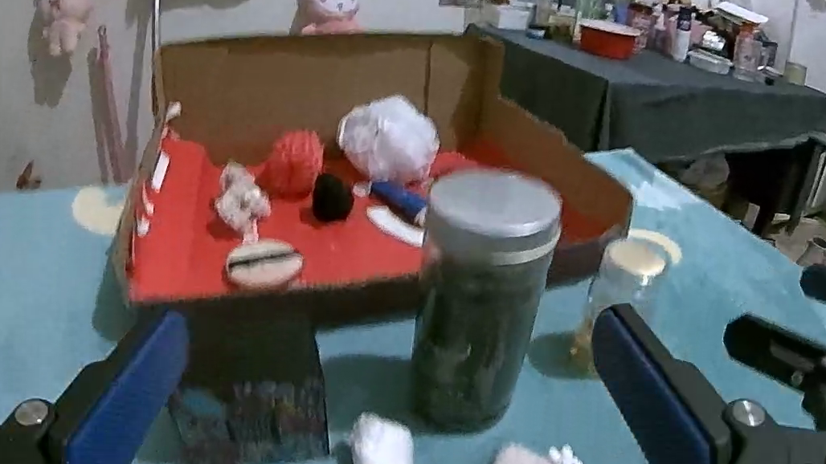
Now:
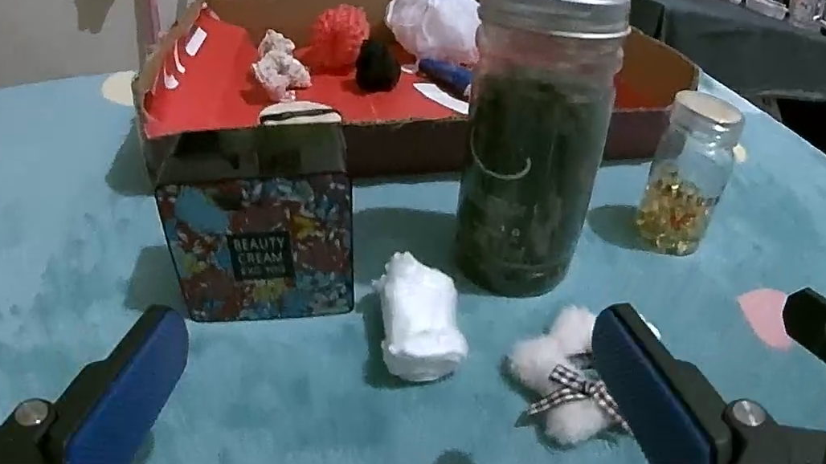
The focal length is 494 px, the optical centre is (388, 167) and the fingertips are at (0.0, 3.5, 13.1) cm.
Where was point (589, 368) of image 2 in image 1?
out of view
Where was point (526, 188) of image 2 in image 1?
[469, 364]
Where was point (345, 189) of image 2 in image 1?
[319, 378]
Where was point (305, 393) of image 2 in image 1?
out of view
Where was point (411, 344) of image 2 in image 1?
out of view
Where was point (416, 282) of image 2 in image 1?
[380, 439]
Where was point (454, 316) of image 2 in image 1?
out of view
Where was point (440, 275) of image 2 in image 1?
[400, 428]
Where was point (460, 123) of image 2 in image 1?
[412, 280]
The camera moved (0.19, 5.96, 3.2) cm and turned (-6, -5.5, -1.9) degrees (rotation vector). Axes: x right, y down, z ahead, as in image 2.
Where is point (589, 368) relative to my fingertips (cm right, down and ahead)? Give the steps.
Same point in image 1: out of view, so can't triangulate
Depth by eye ~ 15.6 cm
Right of the camera ~ 7.2 cm
Down from the camera ~ 7.2 cm
Offset = (right, down, depth) - fingertips = (7.2, 7.2, 15.6) - (0.0, 3.5, 13.1) = (7.2, 3.7, 2.5) cm
Is that point where the fingertips would close? no
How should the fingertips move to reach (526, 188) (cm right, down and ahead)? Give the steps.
Same point in image 1: (469, 364)
Lens distortion: too large to triangulate
Depth by eye ~ 17.8 cm
Right of the camera = (x - centre x) * depth / focal length = (526 - 388) * 17.8 / 494 = 5.0 cm
Down from the camera = (y - centre y) * depth / focal length = (188 - 167) * 17.8 / 494 = 0.8 cm
Offset = (right, down, depth) - fingertips = (5.0, 0.8, 17.8) - (0.0, 3.5, 13.1) = (5.0, -2.7, 4.7) cm
Is that point where the fingertips would close? no
